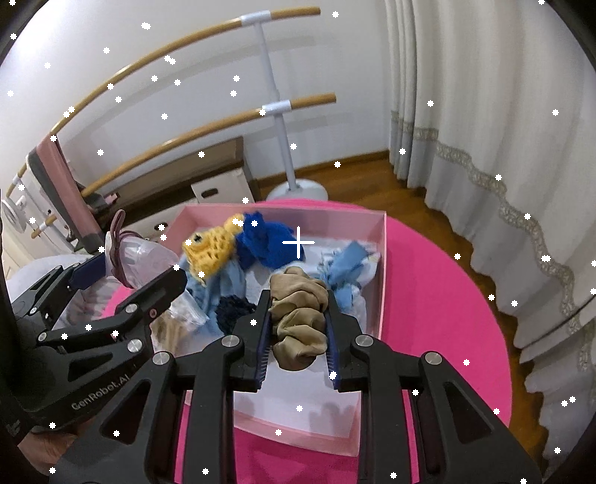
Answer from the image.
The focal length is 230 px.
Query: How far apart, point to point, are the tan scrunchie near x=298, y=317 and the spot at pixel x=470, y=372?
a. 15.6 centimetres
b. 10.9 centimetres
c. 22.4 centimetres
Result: c. 22.4 centimetres
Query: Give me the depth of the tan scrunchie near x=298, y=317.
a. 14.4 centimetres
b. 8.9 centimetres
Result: b. 8.9 centimetres
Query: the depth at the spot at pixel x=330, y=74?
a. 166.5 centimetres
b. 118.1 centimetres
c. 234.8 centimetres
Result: b. 118.1 centimetres
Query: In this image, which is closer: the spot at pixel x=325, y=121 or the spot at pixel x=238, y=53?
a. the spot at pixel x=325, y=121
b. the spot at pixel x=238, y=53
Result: b. the spot at pixel x=238, y=53
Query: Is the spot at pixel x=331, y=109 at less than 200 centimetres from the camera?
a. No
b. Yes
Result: b. Yes
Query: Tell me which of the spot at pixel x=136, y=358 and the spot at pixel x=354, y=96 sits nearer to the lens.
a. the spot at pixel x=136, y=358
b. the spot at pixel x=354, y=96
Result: a. the spot at pixel x=136, y=358
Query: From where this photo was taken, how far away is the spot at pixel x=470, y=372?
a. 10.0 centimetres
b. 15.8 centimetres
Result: b. 15.8 centimetres
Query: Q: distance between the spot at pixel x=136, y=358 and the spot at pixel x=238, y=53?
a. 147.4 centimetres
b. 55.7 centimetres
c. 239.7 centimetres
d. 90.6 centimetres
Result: a. 147.4 centimetres
